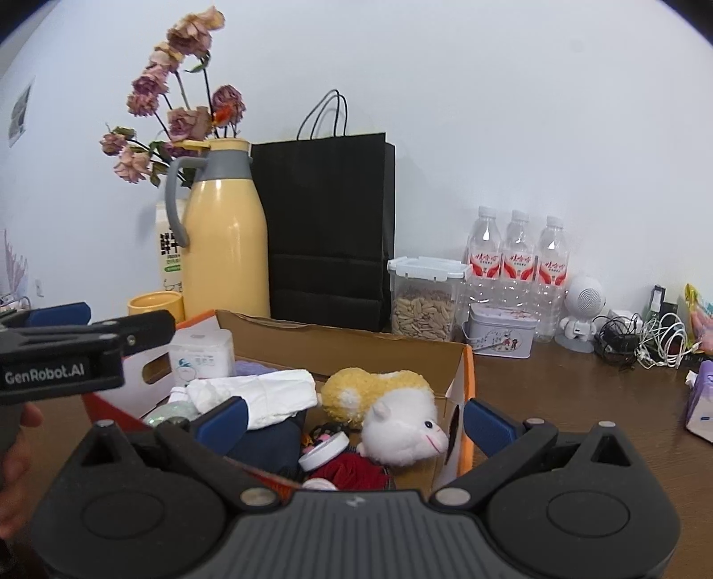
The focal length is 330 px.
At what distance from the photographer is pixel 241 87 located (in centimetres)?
57.0

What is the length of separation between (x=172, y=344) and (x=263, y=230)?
0.24 m

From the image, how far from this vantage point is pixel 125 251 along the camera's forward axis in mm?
788

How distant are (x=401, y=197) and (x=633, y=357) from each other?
1.738 feet

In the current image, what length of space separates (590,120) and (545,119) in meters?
0.10

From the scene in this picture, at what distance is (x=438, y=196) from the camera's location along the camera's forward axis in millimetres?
561

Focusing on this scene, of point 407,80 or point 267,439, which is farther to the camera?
point 407,80

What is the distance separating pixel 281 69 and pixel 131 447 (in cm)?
74.6

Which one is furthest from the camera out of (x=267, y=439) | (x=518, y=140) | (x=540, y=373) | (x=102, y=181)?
(x=102, y=181)

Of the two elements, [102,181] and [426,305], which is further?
[102,181]

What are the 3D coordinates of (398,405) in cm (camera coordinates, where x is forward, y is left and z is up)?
(23.1, -2.9, -6.0)

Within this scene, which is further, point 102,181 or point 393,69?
point 102,181

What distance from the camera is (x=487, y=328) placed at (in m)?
0.47

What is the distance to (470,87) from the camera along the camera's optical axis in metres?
0.47

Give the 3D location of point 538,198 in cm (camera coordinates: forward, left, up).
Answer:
(51.0, -33.2, 22.5)

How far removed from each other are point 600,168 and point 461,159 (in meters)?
0.28

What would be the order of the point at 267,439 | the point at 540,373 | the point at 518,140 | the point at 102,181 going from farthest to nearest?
the point at 102,181 → the point at 518,140 → the point at 540,373 → the point at 267,439

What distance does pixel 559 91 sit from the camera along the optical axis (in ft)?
1.39

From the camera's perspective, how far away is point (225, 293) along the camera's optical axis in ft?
1.45

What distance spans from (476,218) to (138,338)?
1.848ft

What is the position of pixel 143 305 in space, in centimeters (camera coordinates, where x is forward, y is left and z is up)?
(46.6, 35.4, 2.6)

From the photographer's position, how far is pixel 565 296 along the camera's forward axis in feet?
1.69

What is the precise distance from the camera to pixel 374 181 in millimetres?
466
